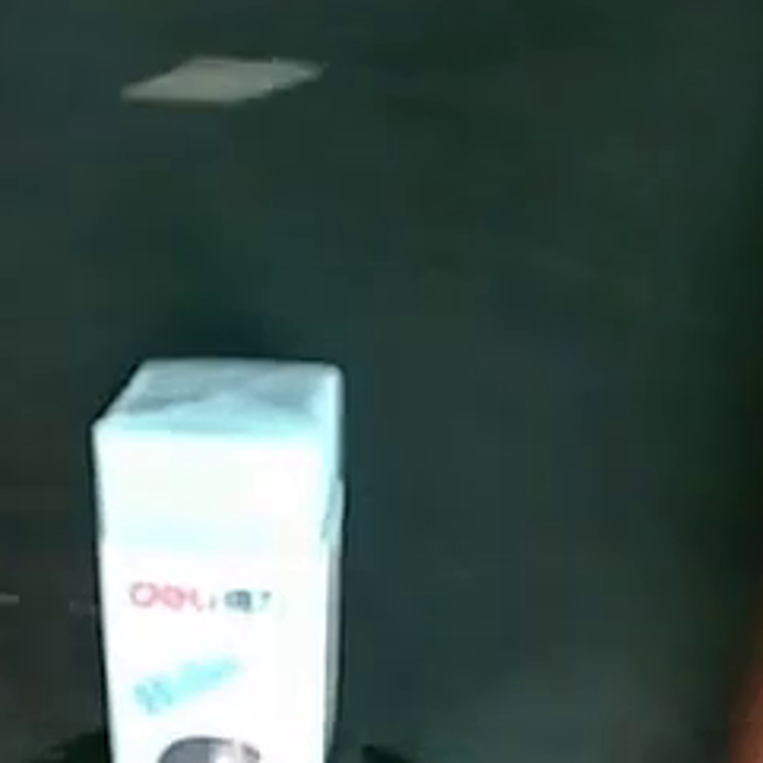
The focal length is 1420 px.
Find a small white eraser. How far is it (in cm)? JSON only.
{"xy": [220, 451], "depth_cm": 11.1}
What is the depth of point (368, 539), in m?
0.14
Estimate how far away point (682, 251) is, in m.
0.12
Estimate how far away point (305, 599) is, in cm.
11.6
